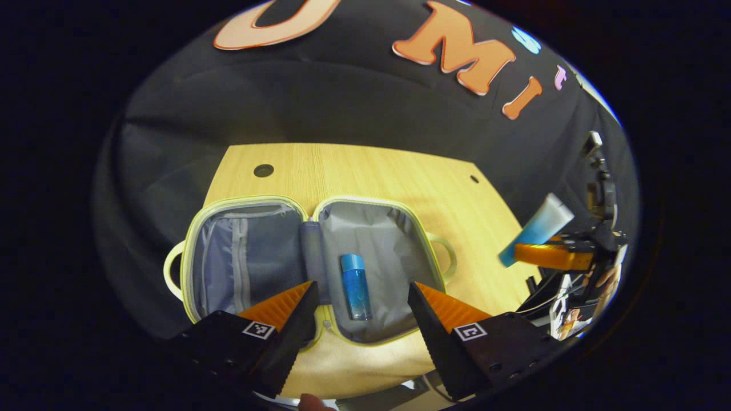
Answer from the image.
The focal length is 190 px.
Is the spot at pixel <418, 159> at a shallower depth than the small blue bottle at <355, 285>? No
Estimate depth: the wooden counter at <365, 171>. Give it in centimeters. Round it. 54cm
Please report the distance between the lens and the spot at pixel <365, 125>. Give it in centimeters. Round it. 50cm
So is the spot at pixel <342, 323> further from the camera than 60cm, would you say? No
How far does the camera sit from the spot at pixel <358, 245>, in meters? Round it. 0.38m
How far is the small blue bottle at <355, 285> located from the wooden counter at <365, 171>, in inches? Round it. 15in
